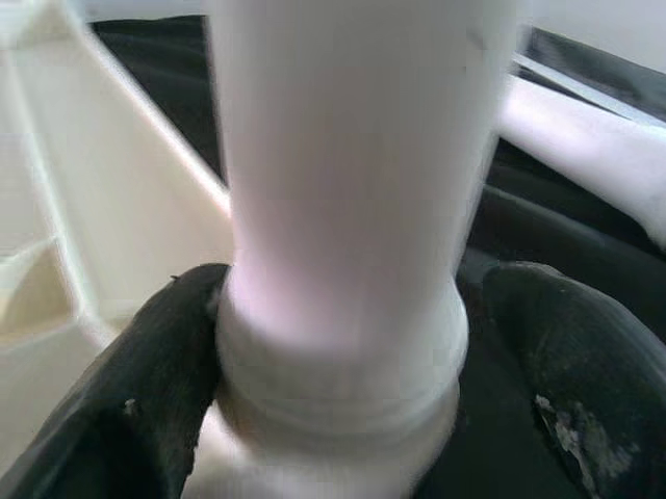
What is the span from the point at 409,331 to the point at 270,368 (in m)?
0.023

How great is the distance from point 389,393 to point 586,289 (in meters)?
0.038

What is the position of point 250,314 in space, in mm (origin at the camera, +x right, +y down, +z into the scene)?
(-14, 11, 68)

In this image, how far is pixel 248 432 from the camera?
7.5 centimetres

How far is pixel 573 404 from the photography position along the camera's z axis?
2.66 inches

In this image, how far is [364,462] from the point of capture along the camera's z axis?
0.225ft

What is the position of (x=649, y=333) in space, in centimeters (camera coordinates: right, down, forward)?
(4.7, 1.3, 6.2)

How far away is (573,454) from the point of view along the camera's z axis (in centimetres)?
6.6

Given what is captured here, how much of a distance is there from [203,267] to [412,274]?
0.045 metres

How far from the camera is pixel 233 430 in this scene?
0.255 feet

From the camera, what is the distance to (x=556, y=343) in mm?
73

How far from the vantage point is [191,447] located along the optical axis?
6.7 cm

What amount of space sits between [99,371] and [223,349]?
0.065ft

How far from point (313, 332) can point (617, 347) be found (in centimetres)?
4.5

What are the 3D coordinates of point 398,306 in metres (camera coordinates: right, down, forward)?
(0.009, 0.009, 0.063)

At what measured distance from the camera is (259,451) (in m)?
0.074

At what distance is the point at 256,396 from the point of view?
70mm
